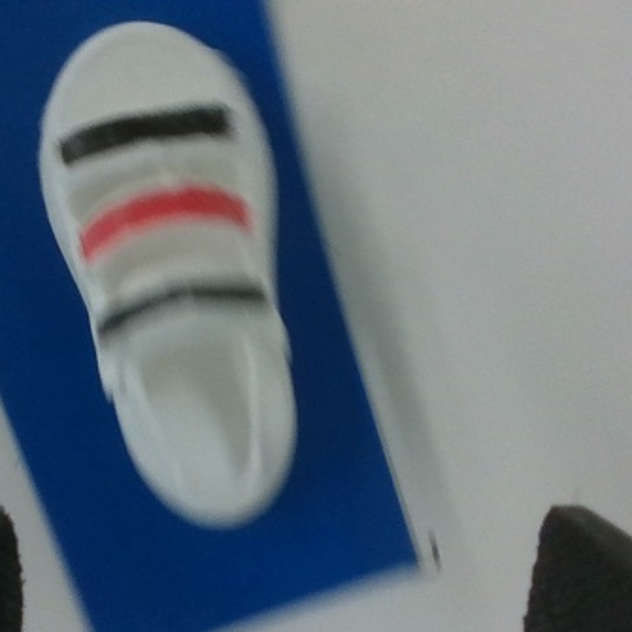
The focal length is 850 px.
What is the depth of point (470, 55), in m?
0.23
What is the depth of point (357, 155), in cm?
22.8
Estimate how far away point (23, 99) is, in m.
0.22
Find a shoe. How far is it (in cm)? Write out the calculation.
Location: (157, 153)
Opposite edges: (84, 296), (273, 253)
Size in pixels = sqrt((273 - 84)^2 + (296 - 253)^2) = 194 px
Actual size: about 4.5 cm
Distance = focal length * actual size / size in pixels = 850 * 4.5 / 194 = 19.7 cm
